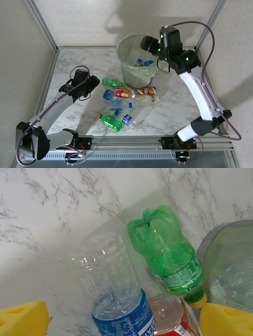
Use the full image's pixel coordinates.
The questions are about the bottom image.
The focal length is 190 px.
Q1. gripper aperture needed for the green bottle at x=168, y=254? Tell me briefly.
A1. I'd put it at 5.7 centimetres.

